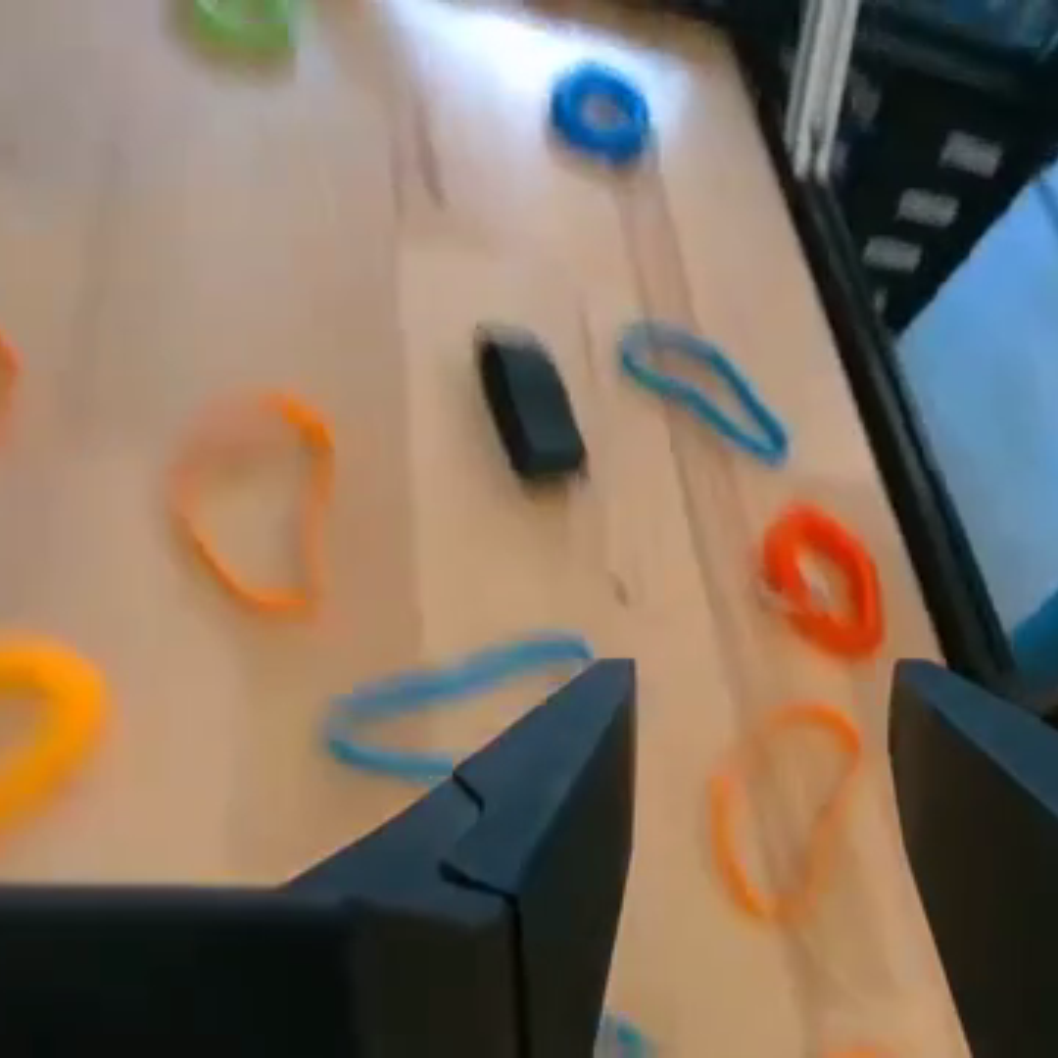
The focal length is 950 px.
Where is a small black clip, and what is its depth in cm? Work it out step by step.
Pixel: (530, 404)
Endpoints: (491, 416), (565, 388)
Apparent size = √((565 − 491)² + (416 − 388)²) = 79 px
True size ≈ 2.6 cm
Depth = focal length × true size ÷ apparent size = 950 × 2.6 ÷ 79 = 31.3 cm
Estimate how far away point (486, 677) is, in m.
0.272
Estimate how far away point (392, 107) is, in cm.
38.3
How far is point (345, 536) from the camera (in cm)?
27.7
